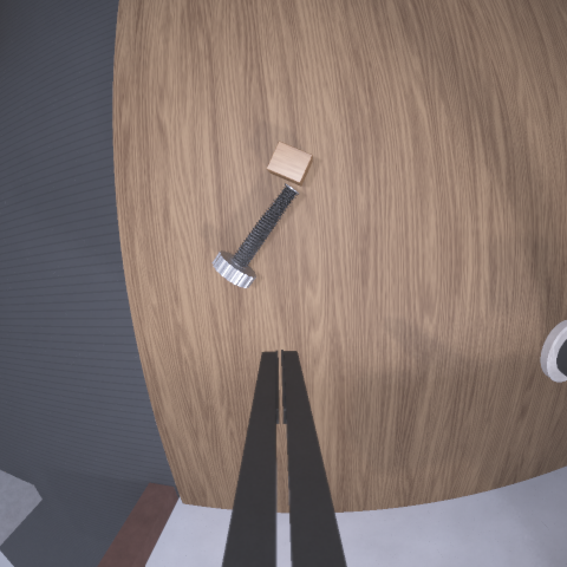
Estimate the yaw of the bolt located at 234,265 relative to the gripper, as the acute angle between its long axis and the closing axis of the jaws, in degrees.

53

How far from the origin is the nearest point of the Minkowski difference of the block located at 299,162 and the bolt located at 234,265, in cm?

0.5

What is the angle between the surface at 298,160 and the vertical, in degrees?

90

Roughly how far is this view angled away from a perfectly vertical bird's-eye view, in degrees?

13

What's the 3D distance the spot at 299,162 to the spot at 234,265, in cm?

12.3

